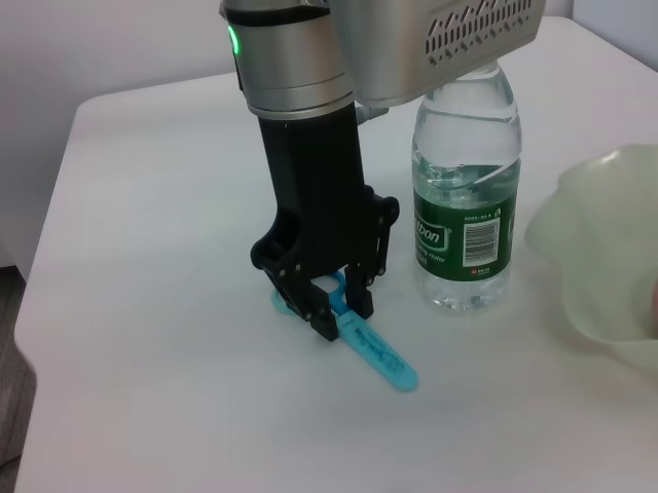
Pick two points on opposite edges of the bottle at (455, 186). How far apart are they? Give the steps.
Actual size: about 5.6 cm
Endpoints: (414, 186), (517, 186)
Size in the image = 517 - 414 = 103 px
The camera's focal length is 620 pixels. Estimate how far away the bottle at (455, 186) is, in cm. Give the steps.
Depth = focal length * actual size / size in the image = 620 * 5.6 / 103 = 33.7 cm
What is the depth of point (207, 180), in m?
0.55
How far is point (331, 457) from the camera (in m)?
0.32
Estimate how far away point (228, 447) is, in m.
0.33
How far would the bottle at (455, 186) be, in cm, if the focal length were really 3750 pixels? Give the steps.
Depth = focal length * actual size / size in the image = 3750 * 5.6 / 103 = 203.9 cm
